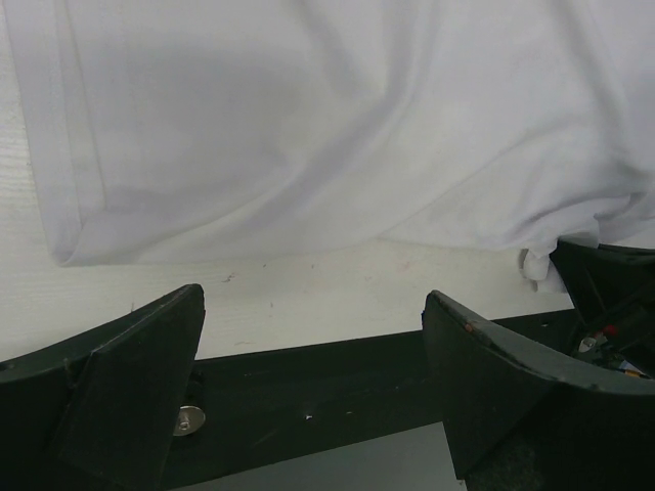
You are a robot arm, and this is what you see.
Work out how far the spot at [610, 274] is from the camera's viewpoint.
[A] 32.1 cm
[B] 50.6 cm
A
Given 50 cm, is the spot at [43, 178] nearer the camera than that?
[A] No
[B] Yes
B
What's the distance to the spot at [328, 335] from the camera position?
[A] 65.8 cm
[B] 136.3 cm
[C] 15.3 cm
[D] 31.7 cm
D
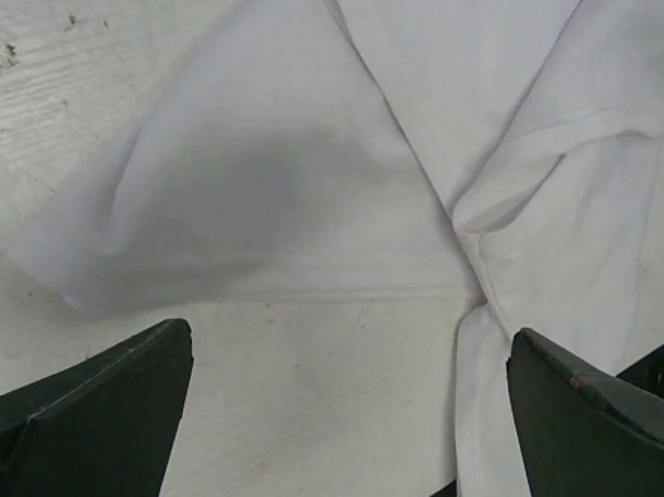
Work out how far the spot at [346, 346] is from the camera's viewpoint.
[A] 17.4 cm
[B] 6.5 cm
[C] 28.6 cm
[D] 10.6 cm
C
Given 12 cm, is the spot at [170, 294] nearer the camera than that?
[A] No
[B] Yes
A
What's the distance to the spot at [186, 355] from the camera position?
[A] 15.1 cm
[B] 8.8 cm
A
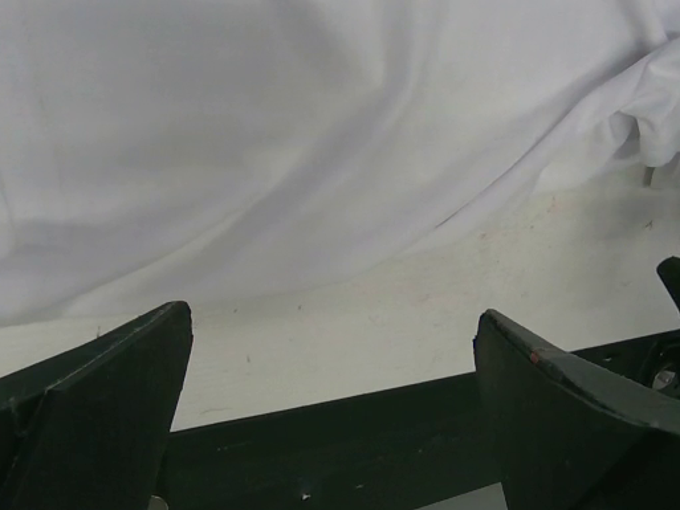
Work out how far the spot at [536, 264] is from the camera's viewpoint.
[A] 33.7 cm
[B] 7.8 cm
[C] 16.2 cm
A
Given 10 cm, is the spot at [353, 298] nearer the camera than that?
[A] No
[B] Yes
A
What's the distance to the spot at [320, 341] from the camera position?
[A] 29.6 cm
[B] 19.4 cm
A
